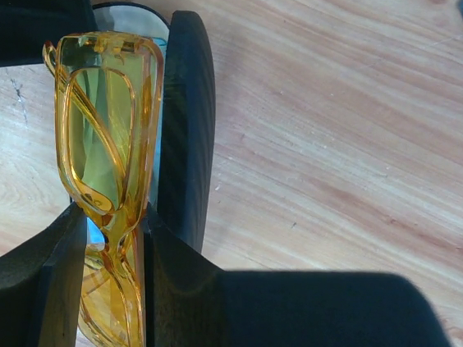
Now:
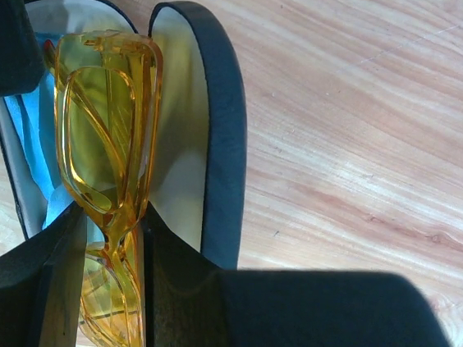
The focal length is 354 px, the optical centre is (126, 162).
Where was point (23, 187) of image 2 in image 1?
hidden
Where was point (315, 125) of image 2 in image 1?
[323, 122]
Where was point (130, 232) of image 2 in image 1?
moved
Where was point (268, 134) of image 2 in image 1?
[279, 128]
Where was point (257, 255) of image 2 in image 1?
[276, 246]
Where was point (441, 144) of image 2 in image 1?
[456, 149]
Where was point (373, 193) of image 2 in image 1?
[390, 194]
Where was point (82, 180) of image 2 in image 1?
moved
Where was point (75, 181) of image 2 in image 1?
moved
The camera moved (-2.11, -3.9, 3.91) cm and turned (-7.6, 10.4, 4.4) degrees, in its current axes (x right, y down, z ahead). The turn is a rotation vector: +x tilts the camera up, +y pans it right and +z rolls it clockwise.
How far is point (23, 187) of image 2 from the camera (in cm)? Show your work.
In image 1: hidden, so can't triangulate
Estimated depth ~ 14.4 cm
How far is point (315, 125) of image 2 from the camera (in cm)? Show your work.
In image 1: (323, 122)
Lens distortion: small
Without the rotation = (323, 122) rotated by (7.6, -10.4, -4.4) degrees = (244, 66)
Shift in x = 244 - 315 = -71 px
Pixels from centre = 244 - 126 = 118 px
Depth = (focal length * move right - pixels from centre * move ahead) / shift = (354 * (-2.11) - 118 * 3.91) / (-71) = (-746.94 - 461.38) / (-71) = -1208.32 / (-71) = 17.0 cm
